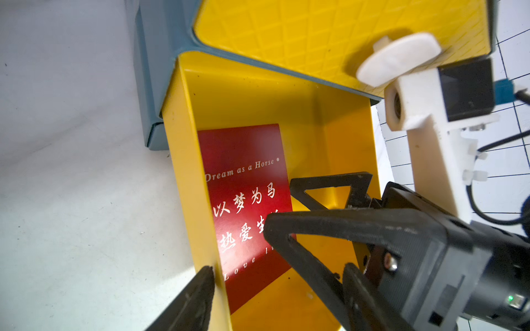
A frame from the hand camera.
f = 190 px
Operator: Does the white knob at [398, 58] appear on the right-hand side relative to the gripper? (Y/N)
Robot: Y
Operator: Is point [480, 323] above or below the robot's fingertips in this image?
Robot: Below
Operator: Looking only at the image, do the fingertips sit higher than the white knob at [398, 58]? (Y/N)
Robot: N
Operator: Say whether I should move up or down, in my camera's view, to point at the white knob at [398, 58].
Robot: Up
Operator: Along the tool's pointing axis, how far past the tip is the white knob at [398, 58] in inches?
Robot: 1.6 inches
